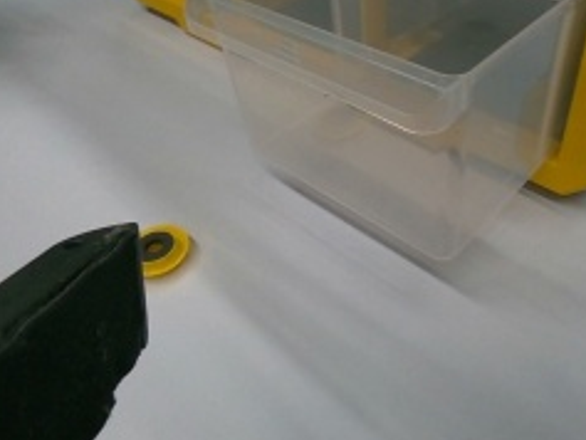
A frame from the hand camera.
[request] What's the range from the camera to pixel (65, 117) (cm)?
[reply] 34.1
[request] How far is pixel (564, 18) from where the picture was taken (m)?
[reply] 0.164
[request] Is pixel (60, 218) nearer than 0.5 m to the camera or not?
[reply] yep
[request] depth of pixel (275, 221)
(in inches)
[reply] 9.9
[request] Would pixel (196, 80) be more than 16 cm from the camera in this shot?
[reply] yep
